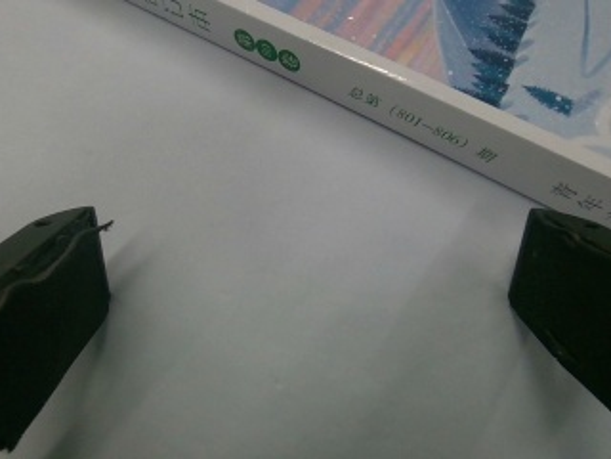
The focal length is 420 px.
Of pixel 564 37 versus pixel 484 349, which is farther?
pixel 564 37

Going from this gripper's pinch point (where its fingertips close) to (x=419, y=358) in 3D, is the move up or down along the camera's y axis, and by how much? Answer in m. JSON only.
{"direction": "down", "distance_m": 0.027}

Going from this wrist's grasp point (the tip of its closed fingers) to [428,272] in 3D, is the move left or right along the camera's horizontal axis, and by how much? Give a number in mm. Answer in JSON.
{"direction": "right", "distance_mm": 26}

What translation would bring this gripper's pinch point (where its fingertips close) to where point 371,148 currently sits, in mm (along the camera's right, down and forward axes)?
(14, -24, 2)

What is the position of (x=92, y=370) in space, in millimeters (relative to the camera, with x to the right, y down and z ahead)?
(-46, 31, 87)

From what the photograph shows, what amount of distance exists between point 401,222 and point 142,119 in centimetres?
7.6

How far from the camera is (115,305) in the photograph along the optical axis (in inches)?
3.66

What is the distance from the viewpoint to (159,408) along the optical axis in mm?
86

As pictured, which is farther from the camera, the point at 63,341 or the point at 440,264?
the point at 440,264

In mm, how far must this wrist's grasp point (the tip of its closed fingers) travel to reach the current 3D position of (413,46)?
64

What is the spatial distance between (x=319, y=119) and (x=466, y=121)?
0.038m

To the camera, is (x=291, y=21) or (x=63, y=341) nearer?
(x=63, y=341)

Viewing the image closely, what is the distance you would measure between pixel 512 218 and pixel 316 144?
5.3 centimetres

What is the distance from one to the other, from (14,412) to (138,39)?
10.8 cm

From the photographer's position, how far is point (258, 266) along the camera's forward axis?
0.325 feet

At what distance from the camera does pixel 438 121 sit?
104 millimetres

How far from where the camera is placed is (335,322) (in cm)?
9.5

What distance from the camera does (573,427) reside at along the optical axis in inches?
3.19

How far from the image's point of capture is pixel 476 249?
0.344 feet

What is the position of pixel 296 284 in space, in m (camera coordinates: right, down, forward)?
(-0.002, 0.013, 0.098)

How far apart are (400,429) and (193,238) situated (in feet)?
0.207

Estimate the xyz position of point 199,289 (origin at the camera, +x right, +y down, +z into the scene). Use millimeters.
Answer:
(-25, 14, 96)

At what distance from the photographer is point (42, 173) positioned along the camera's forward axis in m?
0.104

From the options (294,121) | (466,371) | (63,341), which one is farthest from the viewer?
(294,121)

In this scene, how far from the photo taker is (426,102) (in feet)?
0.321

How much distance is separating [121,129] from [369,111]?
0.068 metres

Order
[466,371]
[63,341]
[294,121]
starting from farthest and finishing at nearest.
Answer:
[294,121]
[466,371]
[63,341]
